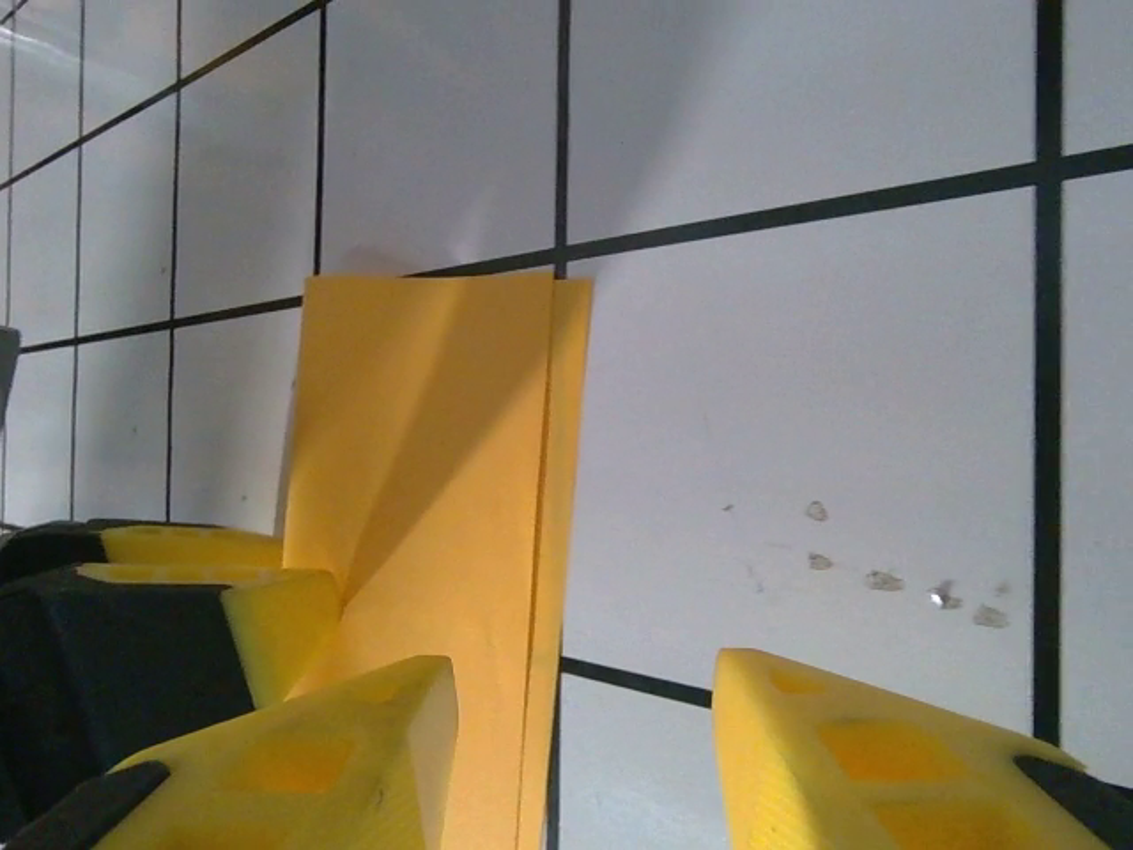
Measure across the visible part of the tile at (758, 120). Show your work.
Physical size ≈ 9.7 cm
Opposite edges: (572, 120), (1032, 120)
Size in pixels = 1032 − 572 = 460 px
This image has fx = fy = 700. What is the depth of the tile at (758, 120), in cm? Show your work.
Distance = focal length × physical size ÷ size in pixels = 700 × 9.7 ÷ 460 = 14.8 cm
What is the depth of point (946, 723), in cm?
6.8
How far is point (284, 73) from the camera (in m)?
0.244
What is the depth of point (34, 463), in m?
0.376
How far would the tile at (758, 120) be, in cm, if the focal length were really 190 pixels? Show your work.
Distance = focal length × physical size ÷ size in pixels = 190 × 9.7 ÷ 460 = 4.0 cm
